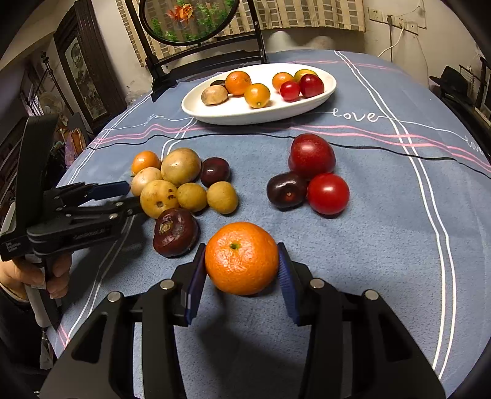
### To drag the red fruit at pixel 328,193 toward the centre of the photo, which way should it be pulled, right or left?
Left

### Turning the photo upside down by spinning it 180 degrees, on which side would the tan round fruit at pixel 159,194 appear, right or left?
Right

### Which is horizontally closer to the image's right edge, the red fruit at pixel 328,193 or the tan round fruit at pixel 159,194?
The red fruit

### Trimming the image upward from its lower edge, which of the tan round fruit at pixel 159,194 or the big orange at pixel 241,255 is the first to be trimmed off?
The big orange

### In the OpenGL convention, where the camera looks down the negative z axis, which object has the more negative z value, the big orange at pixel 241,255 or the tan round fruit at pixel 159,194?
The tan round fruit

